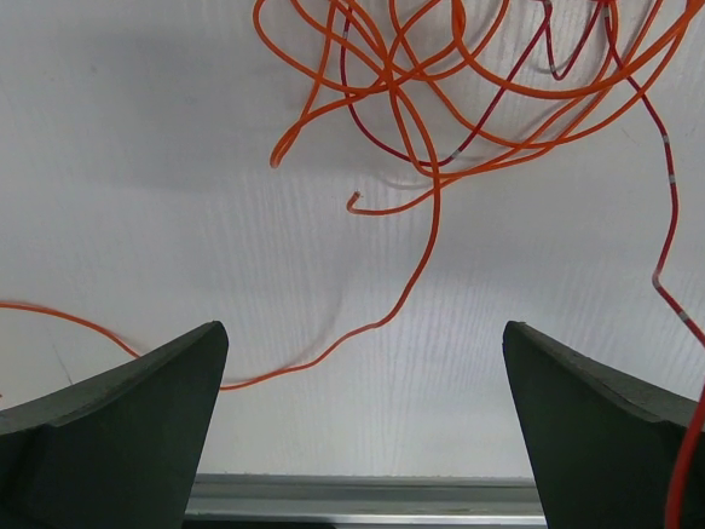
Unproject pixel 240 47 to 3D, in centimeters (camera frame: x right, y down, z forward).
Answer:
(-3.8, -7.3, 16.3)

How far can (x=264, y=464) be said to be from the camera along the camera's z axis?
11.01 inches

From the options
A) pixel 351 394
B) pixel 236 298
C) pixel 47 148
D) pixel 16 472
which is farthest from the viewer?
pixel 351 394

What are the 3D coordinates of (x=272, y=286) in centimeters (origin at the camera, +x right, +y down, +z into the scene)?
(-3.5, 1.0, 21.3)

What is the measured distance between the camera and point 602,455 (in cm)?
8.5

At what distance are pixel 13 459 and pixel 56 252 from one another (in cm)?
17.0

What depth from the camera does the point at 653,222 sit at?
0.624 feet

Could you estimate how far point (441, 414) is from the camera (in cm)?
25.3

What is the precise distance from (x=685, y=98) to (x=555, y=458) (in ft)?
0.456

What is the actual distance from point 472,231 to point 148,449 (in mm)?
144

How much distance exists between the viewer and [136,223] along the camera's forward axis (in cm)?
19.9

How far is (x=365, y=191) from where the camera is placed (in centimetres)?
18.8

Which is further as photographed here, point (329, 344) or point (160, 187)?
point (329, 344)

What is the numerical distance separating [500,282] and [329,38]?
121mm

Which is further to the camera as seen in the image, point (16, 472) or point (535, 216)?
point (535, 216)

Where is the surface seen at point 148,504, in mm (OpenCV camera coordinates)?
(-43, 50, 98)

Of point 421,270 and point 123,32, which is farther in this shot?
point 421,270

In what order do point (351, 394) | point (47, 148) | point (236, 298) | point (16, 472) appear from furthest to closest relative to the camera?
1. point (351, 394)
2. point (236, 298)
3. point (47, 148)
4. point (16, 472)

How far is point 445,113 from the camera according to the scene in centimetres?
17.1

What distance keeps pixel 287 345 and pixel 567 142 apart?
152mm

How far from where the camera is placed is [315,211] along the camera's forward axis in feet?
0.634

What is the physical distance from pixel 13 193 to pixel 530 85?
7.99 inches

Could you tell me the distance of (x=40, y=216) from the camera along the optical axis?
0.198m
